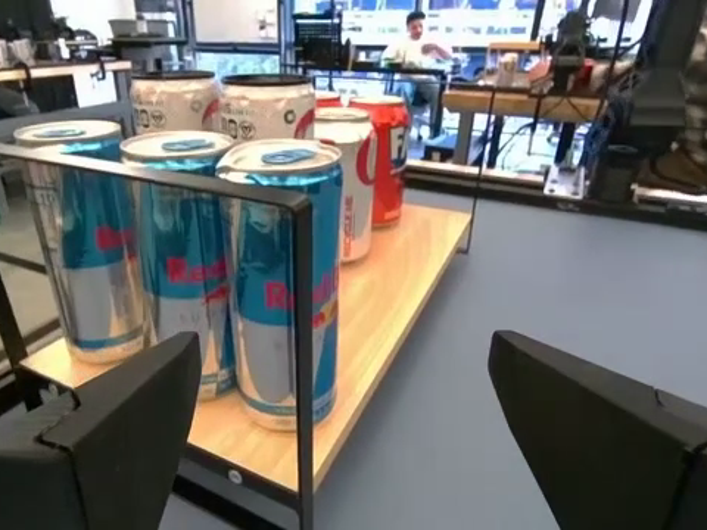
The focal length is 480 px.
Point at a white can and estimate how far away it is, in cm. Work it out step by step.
Pixel: (268, 102)
Endpoints: (221, 108), (314, 108)
Span in pixels = 314 - 221 = 93 px
True span: about 5.3 cm
Depth = focal length * true span / span in pixels = 480 * 5.3 / 93 = 27.4 cm
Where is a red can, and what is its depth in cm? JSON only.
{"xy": [386, 108], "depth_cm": 43.3}
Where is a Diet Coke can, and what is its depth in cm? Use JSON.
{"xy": [176, 96], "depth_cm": 28.9}
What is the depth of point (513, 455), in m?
0.288
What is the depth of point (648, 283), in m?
0.486
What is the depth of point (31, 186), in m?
0.239
